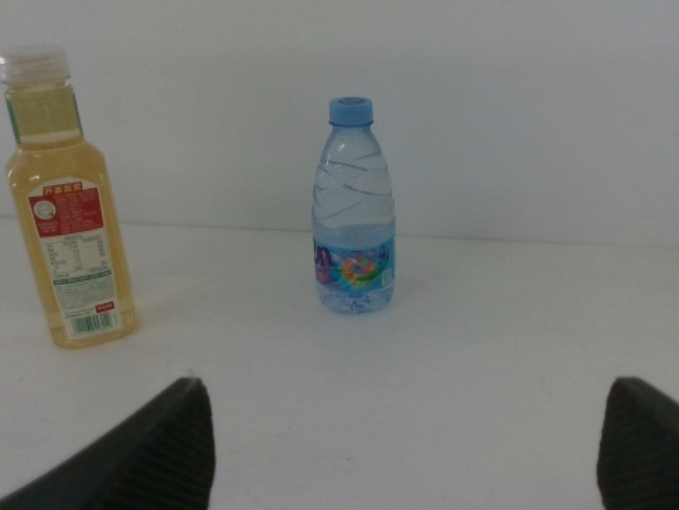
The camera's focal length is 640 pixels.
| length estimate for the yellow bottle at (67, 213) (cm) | 20.3 |
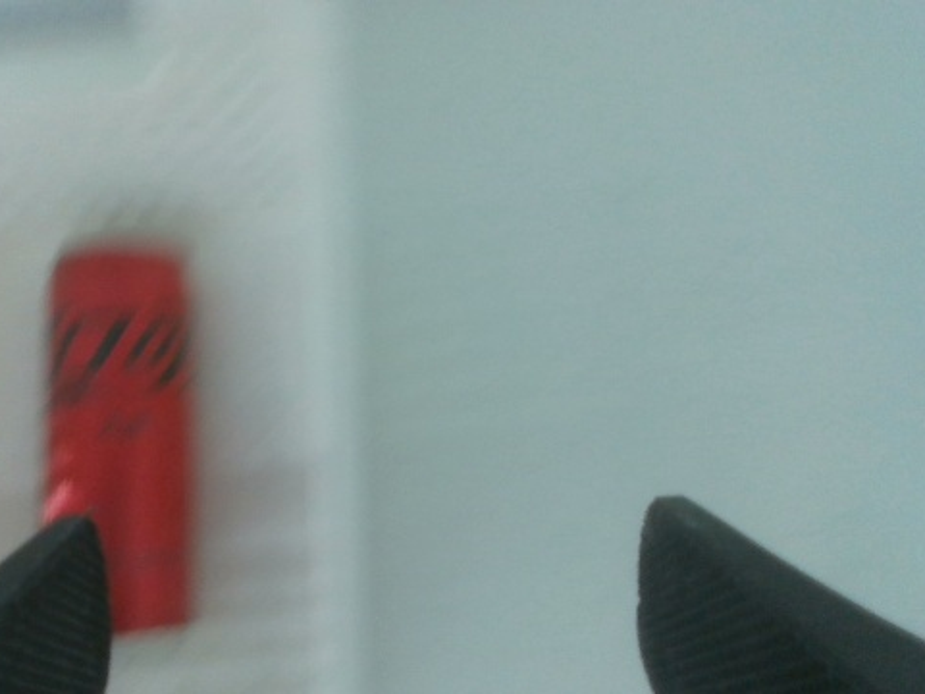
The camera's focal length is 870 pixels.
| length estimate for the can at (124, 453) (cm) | 12.7 |
